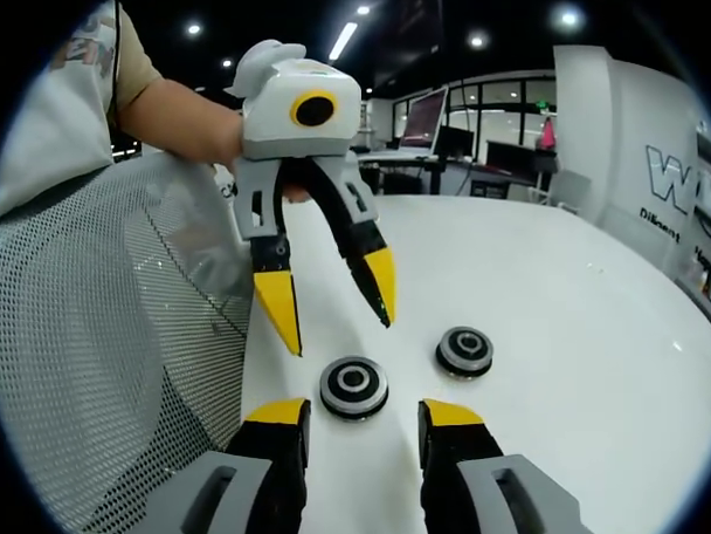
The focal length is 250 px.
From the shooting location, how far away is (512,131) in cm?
253.7

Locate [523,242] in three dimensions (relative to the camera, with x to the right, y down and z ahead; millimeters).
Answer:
(323, -50, 397)

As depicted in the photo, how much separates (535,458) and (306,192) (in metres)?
0.26

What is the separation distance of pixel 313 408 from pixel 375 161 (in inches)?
26.90

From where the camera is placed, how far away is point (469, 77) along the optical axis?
2671mm

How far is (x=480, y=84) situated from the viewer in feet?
8.99

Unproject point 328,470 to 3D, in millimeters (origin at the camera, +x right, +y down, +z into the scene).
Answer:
(-16, 111, 102)

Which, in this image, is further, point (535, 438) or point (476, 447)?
point (535, 438)

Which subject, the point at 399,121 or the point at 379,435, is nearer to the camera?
the point at 379,435

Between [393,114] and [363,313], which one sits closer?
[363,313]

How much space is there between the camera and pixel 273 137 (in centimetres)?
12.9

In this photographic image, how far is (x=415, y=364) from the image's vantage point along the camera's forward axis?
0.17m

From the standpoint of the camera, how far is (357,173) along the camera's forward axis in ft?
0.56

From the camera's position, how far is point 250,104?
0.12 meters

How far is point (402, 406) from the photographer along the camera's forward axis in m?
0.14

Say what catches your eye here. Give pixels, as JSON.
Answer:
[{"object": "wall panel", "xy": [665, 170]}]

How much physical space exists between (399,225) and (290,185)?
0.28 metres

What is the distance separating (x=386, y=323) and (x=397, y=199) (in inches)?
20.22
